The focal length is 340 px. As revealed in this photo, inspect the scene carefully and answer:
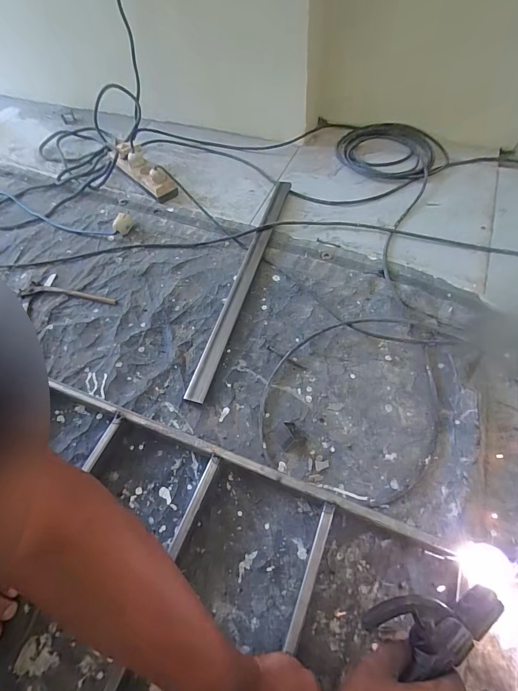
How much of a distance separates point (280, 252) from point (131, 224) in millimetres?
359

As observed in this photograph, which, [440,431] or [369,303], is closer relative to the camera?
[440,431]

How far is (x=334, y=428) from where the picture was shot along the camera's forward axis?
1.711ft

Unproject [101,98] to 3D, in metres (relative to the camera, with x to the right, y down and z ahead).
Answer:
(-0.470, -0.738, 1.029)

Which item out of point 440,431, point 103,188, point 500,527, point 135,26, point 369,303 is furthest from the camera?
point 135,26

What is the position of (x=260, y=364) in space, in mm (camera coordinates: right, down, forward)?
(3, 33, 591)

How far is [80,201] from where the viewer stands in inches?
34.86

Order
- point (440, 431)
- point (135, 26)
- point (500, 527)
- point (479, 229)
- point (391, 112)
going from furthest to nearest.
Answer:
1. point (135, 26)
2. point (391, 112)
3. point (479, 229)
4. point (440, 431)
5. point (500, 527)

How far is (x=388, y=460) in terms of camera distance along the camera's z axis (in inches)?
19.31

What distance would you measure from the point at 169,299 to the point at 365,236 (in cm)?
43.7

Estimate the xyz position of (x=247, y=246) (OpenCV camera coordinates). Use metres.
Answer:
(-0.026, -0.215, 0.747)

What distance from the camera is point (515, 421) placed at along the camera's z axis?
0.509m

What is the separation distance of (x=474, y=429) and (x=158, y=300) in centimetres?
58.0

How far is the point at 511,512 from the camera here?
0.445 m

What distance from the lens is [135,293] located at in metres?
0.704

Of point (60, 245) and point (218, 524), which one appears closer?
point (218, 524)

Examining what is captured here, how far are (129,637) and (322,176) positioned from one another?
0.944 metres

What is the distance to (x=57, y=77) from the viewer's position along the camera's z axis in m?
1.148

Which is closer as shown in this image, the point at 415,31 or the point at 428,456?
the point at 428,456

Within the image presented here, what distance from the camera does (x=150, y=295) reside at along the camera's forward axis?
0.695 m

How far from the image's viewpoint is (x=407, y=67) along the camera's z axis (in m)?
0.819

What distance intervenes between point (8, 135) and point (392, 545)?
4.943 ft

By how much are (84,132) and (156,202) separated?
1.416 ft
